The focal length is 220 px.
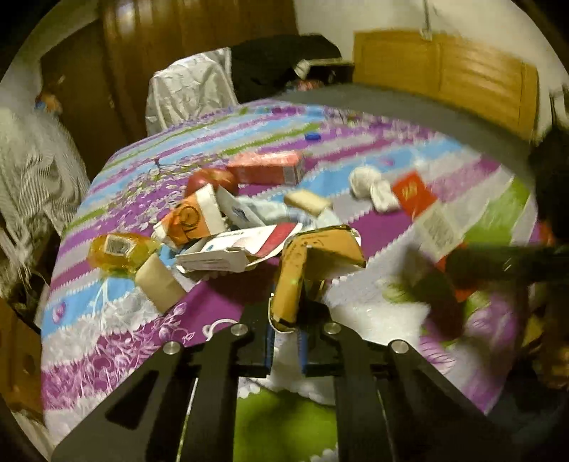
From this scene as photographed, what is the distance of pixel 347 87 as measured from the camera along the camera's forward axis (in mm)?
1241

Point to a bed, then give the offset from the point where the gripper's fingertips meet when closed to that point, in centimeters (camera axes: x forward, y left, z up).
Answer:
[117, 341], offset (1.8, 16.9, -7.2)

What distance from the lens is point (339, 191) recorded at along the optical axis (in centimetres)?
30.2

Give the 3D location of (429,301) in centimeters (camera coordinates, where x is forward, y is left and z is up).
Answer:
(15.0, -12.1, -5.6)

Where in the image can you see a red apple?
(210, 179)

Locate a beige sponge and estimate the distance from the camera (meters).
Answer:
(308, 200), 0.246 meters

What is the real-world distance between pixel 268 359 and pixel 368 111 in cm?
86.3

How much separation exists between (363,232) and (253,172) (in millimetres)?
210

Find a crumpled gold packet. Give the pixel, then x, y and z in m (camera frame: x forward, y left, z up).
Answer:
[313,256], at (0.083, -0.010, -0.008)

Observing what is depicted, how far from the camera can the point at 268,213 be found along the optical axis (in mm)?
218

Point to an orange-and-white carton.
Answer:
[190,220]

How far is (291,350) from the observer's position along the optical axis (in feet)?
0.447

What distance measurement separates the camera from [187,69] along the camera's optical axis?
108.9 cm

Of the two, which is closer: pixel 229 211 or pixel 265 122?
pixel 229 211

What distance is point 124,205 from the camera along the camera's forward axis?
36.9 cm

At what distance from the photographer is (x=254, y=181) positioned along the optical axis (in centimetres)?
35.8

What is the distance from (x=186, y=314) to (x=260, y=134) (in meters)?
0.536

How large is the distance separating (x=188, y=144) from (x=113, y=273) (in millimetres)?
540

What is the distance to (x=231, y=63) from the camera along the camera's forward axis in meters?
1.379

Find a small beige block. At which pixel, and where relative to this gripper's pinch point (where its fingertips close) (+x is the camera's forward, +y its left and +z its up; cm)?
(158, 280), offset (3.8, 11.5, -0.7)

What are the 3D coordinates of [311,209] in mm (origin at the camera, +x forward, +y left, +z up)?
(237, -27, 27)

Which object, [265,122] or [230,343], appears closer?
[230,343]

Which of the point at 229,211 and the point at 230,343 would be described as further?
the point at 229,211
